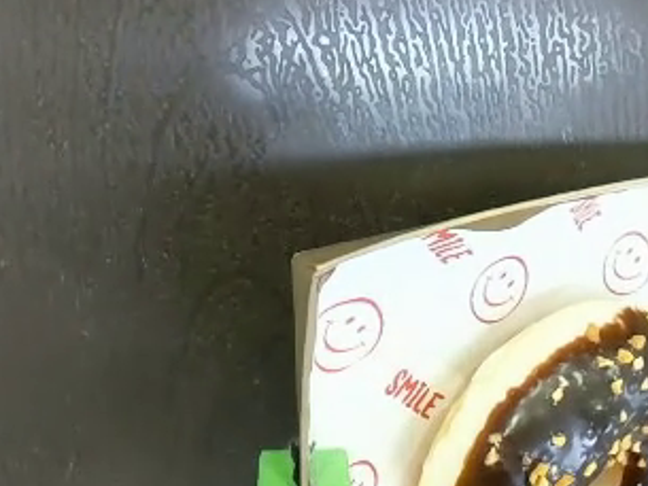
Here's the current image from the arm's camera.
<question>Which is closer to where the photo was taken from, the surface at x=326, y=357 or the surface at x=551, y=179?</question>
<answer>surface at x=326, y=357</answer>
<question>Quick one: depth of the chocolate donut at pixel x=581, y=453? (Unit: meters)</question>
<answer>0.176</answer>
<question>what is distance between the chocolate donut at pixel x=581, y=453 and the brown cardboard box at pixel x=506, y=266
(Unit: meters)</question>
<answer>0.050</answer>
<question>How far is the brown cardboard box at pixel x=506, y=266 from where the picture was taken? (Unit: meters)</question>
<answer>0.174</answer>
